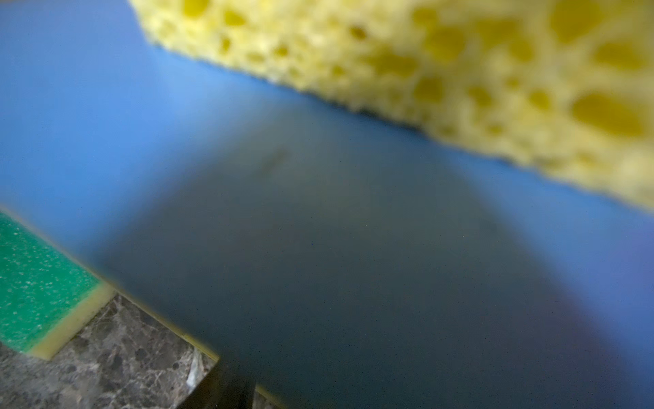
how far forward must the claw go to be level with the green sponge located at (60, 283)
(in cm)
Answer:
3.9
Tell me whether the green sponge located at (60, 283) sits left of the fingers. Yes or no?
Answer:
Yes
